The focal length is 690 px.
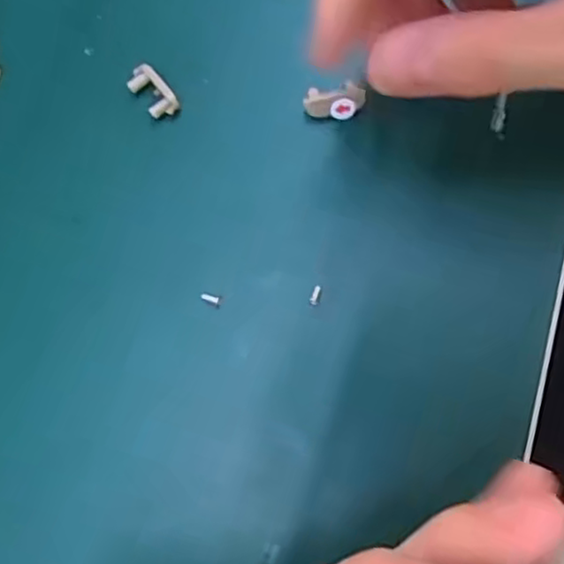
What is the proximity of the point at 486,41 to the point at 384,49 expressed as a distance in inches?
0.99

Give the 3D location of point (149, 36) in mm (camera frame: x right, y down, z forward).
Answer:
(-45, -84, 235)

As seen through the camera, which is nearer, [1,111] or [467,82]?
[467,82]

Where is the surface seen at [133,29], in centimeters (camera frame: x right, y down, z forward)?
(-5.1, -8.6, 23.5)

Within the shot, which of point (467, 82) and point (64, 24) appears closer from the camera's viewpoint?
point (467, 82)

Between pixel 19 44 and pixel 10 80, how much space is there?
0.043 ft

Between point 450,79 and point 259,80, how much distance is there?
0.081 meters

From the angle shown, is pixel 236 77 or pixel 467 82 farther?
pixel 236 77

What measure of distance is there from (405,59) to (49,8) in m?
0.134

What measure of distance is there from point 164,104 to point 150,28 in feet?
0.116

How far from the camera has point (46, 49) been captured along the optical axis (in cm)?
23.3

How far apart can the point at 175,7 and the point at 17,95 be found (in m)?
0.061

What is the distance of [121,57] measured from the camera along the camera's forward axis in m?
0.233

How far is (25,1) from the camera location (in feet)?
0.777

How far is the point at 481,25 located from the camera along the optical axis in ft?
0.534

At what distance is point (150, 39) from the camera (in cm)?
23.5

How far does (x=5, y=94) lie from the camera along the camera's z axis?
0.230 meters

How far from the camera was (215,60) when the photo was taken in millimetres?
232

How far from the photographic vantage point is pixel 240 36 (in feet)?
0.762

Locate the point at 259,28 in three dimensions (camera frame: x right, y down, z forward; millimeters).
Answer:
(-8, -86, 232)

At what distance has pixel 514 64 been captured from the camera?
0.539 ft
